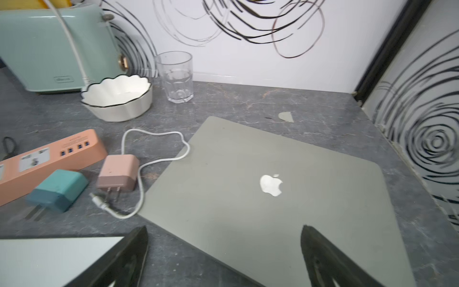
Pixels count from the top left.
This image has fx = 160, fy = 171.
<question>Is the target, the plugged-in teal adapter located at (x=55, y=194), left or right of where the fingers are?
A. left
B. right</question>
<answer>A. left</answer>
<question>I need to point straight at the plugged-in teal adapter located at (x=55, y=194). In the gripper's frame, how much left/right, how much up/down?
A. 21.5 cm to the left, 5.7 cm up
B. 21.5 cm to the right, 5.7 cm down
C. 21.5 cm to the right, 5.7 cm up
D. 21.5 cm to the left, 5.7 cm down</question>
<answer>D. 21.5 cm to the left, 5.7 cm down</answer>
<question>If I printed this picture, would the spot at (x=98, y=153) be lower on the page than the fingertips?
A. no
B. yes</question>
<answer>A. no</answer>
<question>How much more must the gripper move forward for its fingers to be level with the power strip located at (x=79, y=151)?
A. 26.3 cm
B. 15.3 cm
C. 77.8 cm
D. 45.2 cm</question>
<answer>B. 15.3 cm</answer>
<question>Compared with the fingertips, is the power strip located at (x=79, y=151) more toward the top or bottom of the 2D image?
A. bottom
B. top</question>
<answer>B. top</answer>
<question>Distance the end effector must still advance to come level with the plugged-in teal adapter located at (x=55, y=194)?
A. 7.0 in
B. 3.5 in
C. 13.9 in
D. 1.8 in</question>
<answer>B. 3.5 in</answer>
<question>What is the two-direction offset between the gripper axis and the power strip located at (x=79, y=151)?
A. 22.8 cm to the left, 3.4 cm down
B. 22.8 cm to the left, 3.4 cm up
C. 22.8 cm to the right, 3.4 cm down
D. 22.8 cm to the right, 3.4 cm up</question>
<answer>A. 22.8 cm to the left, 3.4 cm down</answer>
